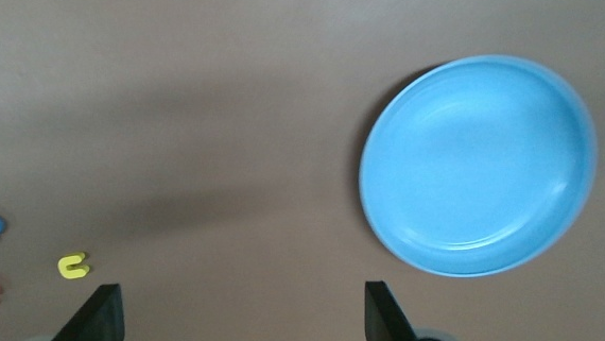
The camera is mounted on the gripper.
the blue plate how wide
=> About 200 mm.
